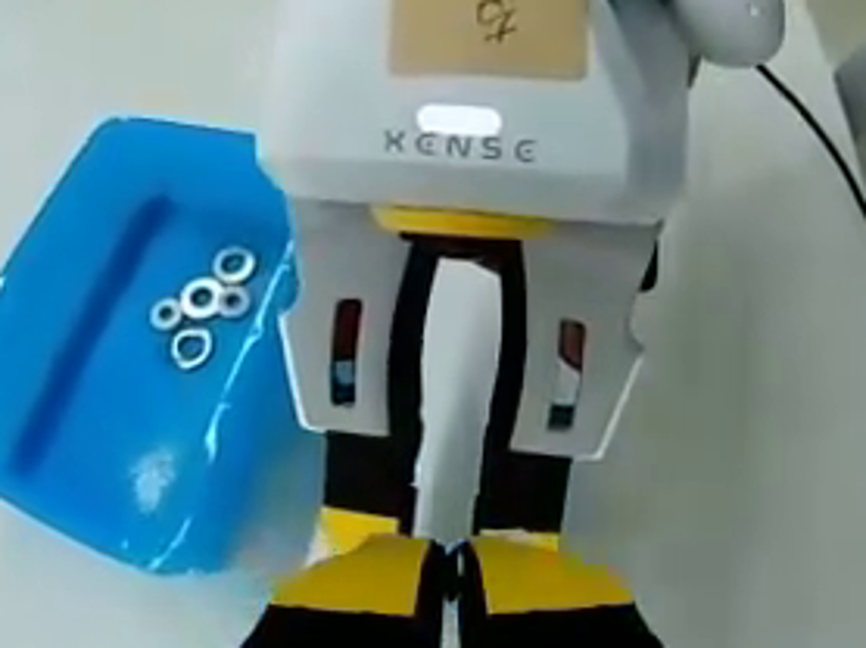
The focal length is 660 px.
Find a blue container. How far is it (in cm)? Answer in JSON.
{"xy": [63, 409], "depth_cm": 23.7}
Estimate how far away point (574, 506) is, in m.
0.223
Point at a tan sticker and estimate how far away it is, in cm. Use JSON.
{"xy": [512, 23], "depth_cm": 8.1}
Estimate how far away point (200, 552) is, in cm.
18.6
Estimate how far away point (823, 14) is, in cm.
174.7
